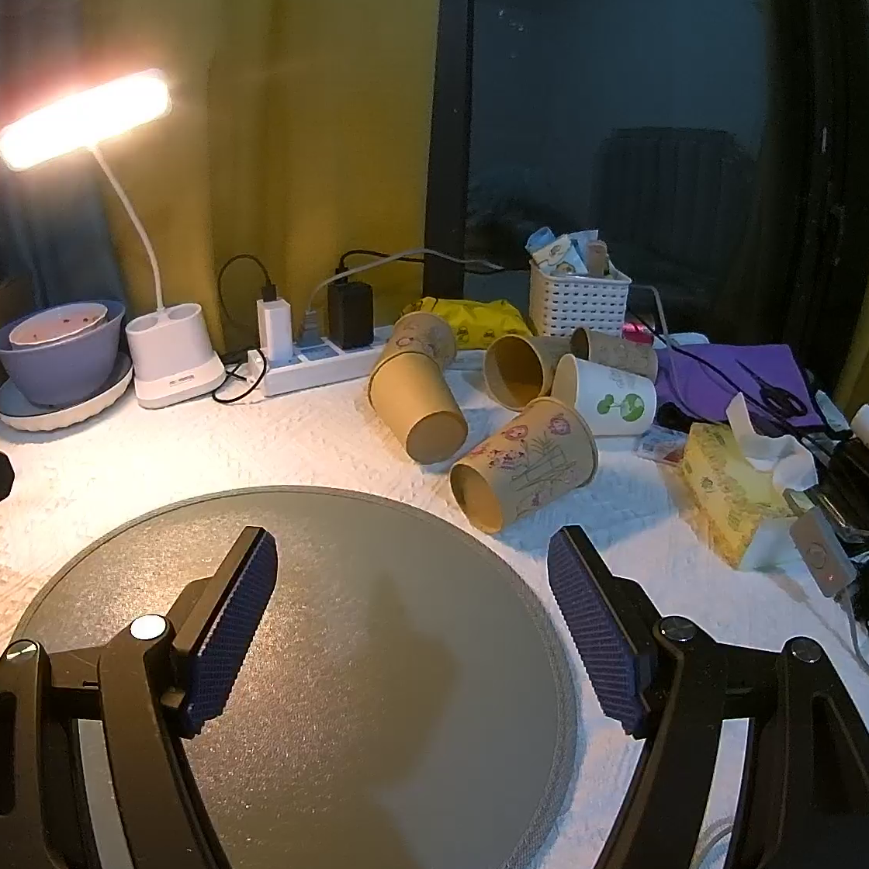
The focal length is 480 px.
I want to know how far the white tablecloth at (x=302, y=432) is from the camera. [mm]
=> It's 422 mm away.
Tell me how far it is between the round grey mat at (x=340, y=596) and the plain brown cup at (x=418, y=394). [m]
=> 0.171 m
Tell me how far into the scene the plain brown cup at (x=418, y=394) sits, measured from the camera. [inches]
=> Somewhere near 14.7 in.
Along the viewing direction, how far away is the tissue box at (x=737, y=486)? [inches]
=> Roughly 10.9 in.
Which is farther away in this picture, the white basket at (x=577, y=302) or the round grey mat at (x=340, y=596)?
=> The white basket, by depth.
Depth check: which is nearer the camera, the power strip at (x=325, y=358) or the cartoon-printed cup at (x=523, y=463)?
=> The closer one is the cartoon-printed cup.
